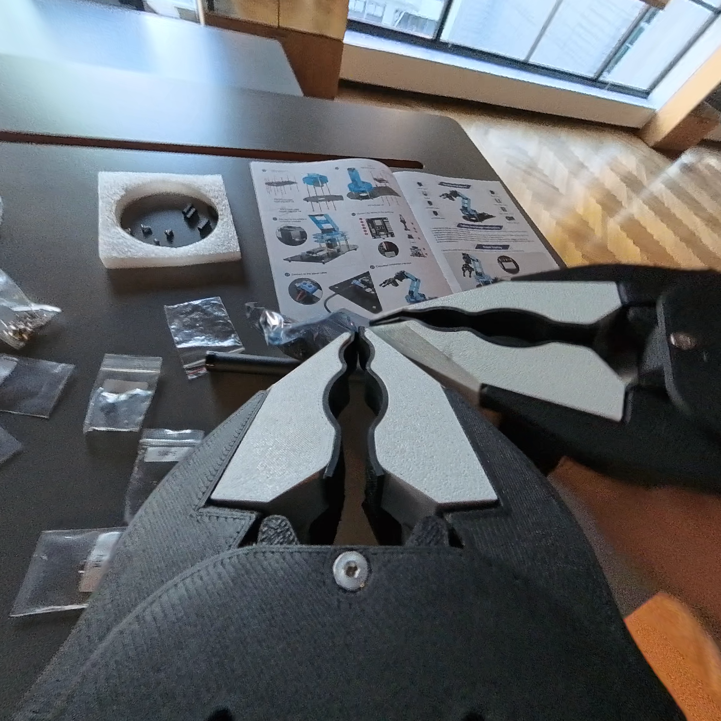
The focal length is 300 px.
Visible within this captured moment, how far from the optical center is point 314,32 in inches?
84.22

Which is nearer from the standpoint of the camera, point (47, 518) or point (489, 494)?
point (489, 494)

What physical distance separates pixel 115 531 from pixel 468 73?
426.9cm

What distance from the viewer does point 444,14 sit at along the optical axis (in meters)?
2.784

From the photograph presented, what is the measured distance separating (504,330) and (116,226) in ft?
1.127

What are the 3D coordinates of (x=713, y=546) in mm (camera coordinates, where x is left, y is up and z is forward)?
(-131, -69, 112)

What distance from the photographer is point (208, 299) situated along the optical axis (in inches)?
11.17

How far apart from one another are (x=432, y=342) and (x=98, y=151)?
17.39 inches

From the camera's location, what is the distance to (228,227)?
12.33 inches

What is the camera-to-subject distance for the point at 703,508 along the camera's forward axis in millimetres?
112

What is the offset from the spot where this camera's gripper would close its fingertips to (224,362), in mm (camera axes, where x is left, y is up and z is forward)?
(110, -16, 94)

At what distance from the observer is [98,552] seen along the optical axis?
0.184 m

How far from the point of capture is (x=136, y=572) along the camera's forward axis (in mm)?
54

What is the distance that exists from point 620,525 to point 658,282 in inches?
3.93

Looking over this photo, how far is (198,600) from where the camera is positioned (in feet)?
0.154

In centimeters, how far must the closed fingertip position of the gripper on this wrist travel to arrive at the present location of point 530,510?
10.7

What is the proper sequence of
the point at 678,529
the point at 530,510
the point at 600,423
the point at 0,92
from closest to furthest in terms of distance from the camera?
the point at 530,510
the point at 600,423
the point at 678,529
the point at 0,92

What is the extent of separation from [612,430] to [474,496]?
0.058 m

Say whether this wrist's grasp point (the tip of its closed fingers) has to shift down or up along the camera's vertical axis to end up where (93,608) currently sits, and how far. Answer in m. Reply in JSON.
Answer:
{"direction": "down", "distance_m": 0.055}

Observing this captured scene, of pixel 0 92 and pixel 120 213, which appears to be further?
pixel 0 92

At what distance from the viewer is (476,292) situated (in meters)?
0.133

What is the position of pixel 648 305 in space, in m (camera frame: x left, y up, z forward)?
(-0.109, 0.021, 0.114)

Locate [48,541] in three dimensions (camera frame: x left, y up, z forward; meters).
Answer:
(0.188, -0.109, 0.182)

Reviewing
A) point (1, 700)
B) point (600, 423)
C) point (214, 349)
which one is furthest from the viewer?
point (214, 349)

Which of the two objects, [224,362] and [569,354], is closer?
[569,354]

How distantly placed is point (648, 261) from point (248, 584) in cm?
384.4

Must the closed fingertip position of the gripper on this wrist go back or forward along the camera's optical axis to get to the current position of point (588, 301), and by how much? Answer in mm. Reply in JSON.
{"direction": "back", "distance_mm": 35}
